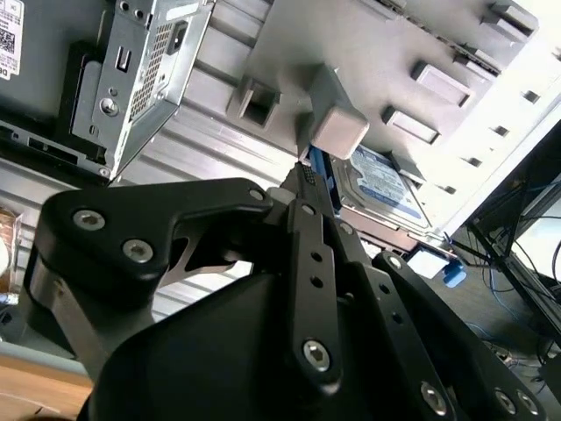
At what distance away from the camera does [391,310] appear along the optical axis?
0.085 metres

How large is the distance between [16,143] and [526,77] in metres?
0.418

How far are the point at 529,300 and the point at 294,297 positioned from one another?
123.8cm

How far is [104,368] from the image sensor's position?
0.180 feet

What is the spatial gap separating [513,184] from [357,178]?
4.056 ft

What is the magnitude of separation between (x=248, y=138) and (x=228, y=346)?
31.6cm

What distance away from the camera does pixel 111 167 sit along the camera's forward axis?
202mm

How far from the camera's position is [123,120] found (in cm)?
18.3

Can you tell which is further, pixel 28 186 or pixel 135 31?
pixel 28 186

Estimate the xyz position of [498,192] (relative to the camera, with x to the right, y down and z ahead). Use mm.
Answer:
(812, -60, 1275)

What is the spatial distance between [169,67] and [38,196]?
0.245m

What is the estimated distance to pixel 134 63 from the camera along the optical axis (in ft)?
0.550

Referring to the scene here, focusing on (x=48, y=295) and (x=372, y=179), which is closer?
(x=48, y=295)

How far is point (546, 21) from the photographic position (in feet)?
0.994

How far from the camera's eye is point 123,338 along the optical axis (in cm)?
6.6

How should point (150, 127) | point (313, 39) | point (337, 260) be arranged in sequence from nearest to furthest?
point (337, 260), point (150, 127), point (313, 39)

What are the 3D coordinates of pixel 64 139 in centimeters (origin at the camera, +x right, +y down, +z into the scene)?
(-12.1, -3.9, 19.3)

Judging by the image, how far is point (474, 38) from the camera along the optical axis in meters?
0.305

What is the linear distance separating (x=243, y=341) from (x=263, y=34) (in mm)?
301

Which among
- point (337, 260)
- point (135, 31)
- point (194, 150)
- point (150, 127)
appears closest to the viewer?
point (337, 260)

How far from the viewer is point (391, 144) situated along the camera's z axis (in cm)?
35.8

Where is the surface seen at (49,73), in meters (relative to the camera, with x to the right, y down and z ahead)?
(-0.122, -0.072, 0.182)
